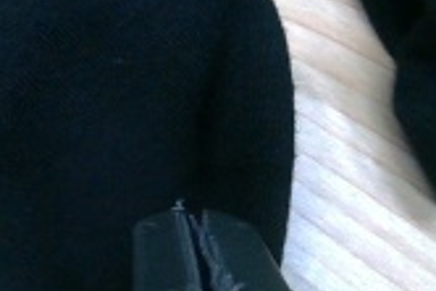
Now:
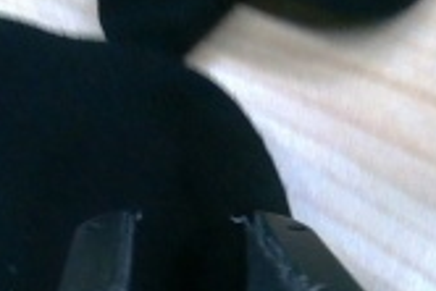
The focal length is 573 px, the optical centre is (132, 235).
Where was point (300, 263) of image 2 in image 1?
on the gripper
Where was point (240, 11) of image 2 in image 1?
out of view
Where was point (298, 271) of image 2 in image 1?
on the gripper
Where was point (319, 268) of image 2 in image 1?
on the gripper
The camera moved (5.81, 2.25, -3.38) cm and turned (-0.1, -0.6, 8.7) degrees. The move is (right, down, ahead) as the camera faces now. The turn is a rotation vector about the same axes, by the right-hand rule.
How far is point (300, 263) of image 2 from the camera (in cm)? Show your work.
Match in image 1: it moves with the camera, so can't triangulate
Estimated depth: about 8.1 cm
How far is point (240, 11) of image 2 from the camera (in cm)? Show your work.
Match in image 1: out of view, so can't triangulate
Estimated depth: about 15.6 cm
